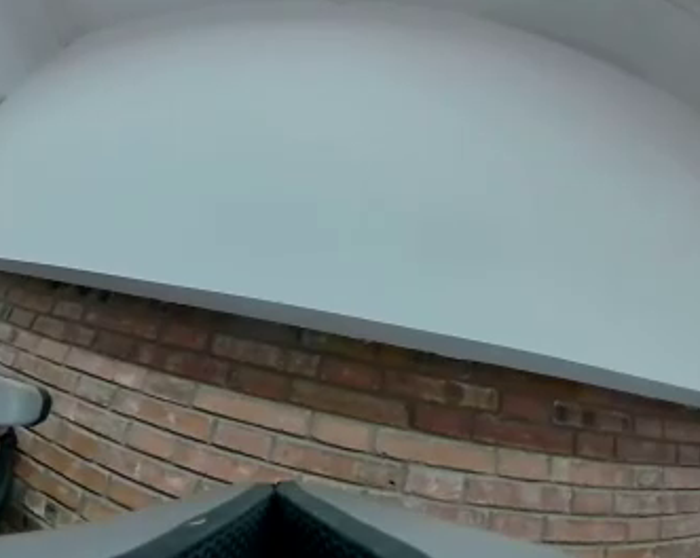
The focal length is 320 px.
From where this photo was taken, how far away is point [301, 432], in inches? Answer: 21.5 in
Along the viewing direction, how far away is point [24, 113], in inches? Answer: 34.7 in
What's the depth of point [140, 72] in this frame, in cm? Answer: 92.5 cm
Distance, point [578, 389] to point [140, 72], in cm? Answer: 158.9 cm
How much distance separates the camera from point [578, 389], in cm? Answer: 62.6 cm
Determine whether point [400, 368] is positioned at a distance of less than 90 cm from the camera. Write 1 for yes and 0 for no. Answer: 1
